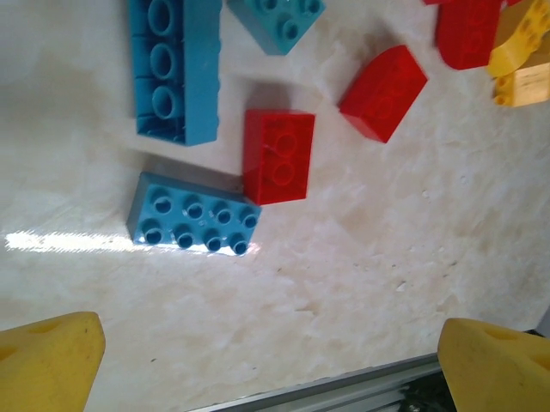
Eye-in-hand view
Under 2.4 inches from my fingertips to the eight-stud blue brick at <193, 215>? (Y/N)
N
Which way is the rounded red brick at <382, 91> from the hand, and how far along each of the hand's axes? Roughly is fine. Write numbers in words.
right two inches, up two inches, forward five inches
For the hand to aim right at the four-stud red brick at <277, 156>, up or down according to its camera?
up
